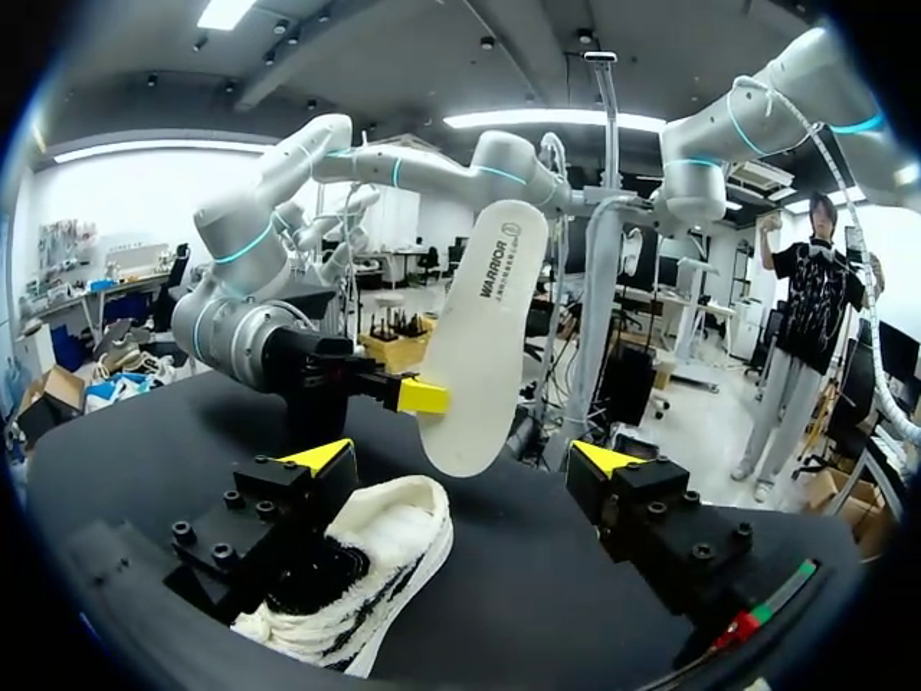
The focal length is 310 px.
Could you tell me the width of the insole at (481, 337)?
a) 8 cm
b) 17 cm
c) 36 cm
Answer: a)
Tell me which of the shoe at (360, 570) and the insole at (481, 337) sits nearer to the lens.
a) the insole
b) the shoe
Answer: b)
